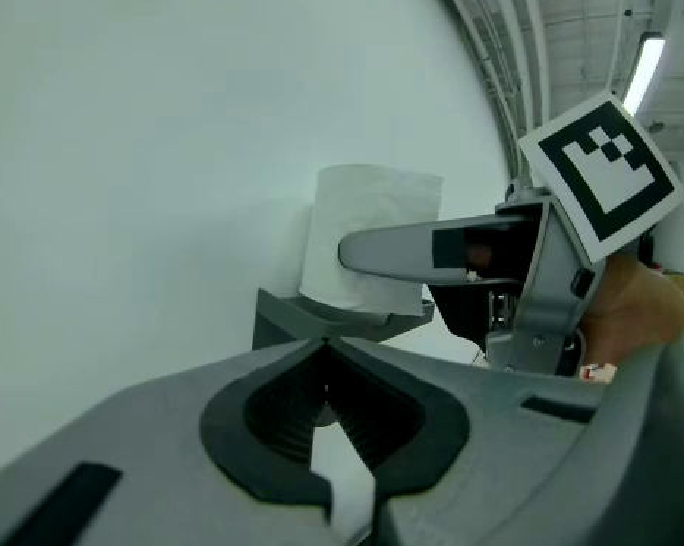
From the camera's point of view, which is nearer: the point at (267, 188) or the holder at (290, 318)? the holder at (290, 318)
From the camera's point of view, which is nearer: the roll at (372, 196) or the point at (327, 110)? the roll at (372, 196)
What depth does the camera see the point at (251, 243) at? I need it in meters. 0.178m
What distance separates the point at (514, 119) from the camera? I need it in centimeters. 154.3cm
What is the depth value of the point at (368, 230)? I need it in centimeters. 12.8cm
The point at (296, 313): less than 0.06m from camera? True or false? false
